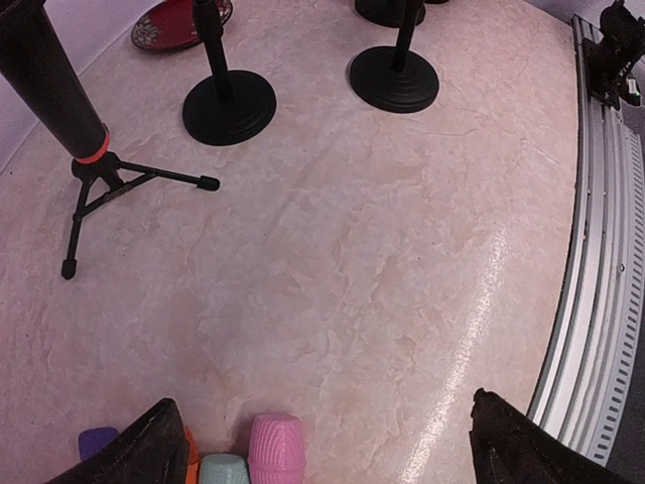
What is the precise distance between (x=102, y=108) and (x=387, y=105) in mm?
369

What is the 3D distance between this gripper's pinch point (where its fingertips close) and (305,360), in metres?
0.204

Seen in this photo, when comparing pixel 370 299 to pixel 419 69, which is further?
pixel 419 69

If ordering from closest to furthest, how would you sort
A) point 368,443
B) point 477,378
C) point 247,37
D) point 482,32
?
1. point 368,443
2. point 477,378
3. point 247,37
4. point 482,32

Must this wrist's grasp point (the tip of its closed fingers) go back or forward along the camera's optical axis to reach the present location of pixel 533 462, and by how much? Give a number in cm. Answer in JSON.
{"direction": "back", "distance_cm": 3.6}

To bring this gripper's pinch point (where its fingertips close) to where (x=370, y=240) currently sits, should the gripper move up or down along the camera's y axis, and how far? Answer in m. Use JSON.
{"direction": "up", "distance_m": 0.053}

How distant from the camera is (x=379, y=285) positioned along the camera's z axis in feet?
1.038

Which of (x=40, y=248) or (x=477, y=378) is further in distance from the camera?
(x=40, y=248)

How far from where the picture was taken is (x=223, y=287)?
12.26 inches

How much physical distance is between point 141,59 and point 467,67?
0.464 metres

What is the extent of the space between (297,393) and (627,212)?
46.5 centimetres

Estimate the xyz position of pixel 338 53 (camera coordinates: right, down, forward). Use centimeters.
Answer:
(1.9, -24.9, 42.6)

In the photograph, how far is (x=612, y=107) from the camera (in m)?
0.427

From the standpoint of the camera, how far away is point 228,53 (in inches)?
16.66

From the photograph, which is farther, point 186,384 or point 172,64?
point 172,64

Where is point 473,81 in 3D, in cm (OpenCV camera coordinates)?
(20.2, -21.8, 42.0)

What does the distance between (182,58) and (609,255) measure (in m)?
0.606

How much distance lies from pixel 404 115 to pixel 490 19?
1.063ft

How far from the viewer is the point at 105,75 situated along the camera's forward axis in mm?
413

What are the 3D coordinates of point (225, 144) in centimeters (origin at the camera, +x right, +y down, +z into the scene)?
(-10.6, -10.6, 36.6)

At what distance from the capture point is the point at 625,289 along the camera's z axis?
1.037 feet

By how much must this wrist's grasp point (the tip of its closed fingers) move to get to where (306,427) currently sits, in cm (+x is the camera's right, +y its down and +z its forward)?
(-1.5, 10.3, 17.6)

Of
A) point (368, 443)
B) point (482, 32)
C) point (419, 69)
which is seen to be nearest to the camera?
point (368, 443)

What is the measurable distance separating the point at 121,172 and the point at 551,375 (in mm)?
504

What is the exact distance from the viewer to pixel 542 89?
42.7 centimetres

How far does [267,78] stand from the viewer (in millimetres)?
405

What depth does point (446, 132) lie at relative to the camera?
0.383 meters
